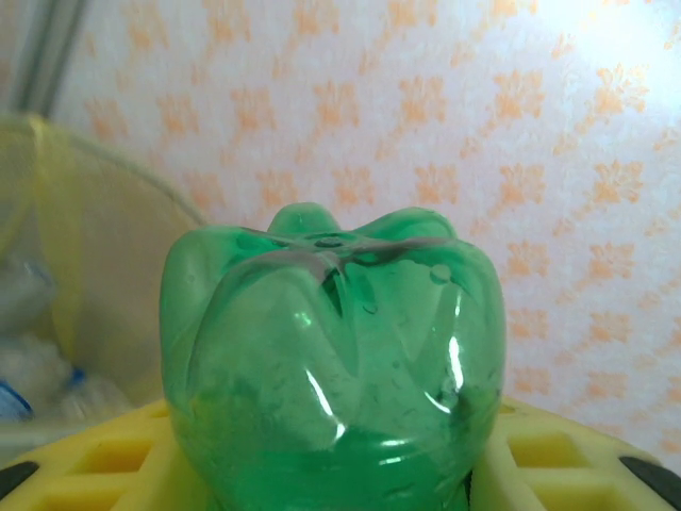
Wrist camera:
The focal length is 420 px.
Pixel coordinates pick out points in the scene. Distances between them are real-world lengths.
Distance between the point at (37, 198) and the point at (196, 467) please Approx. 15.0 inches
Work out how far the point at (160, 182) is from the camera's viewpoint. Approx. 14.9 inches
Estimate the distance from the camera to the point at (628, 322). Approx. 20.0 inches
How far back from the lens is the point at (431, 470)? Approx. 2.5 inches
What's the distance between the point at (431, 470) and the point at (160, 182)? Approx. 14.7 inches
Find the distance between the point at (369, 490) and the camera. Approx. 2.3 inches
